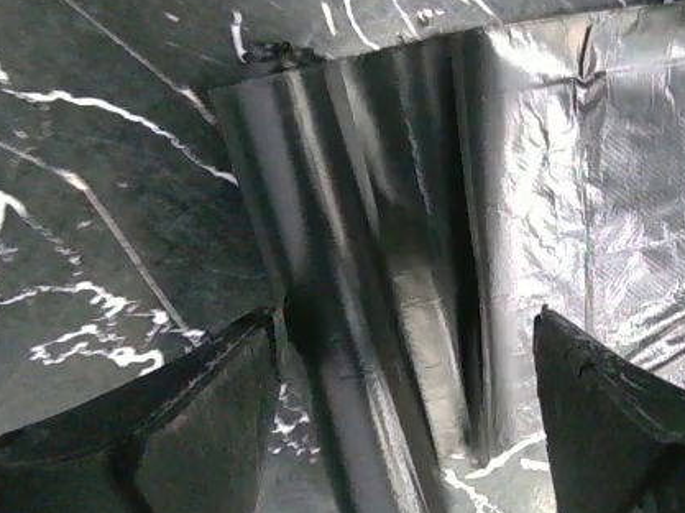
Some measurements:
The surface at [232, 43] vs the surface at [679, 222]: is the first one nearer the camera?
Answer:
yes
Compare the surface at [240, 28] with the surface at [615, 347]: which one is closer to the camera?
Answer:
The surface at [240, 28], I think.
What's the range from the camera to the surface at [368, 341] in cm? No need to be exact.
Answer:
I'd estimate 15 centimetres.
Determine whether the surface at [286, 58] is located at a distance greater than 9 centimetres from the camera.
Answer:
yes
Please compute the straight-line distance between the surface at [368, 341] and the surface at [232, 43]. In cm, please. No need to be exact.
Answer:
Looks like 8 centimetres.
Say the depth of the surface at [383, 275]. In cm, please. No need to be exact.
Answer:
I'd say 16 centimetres.
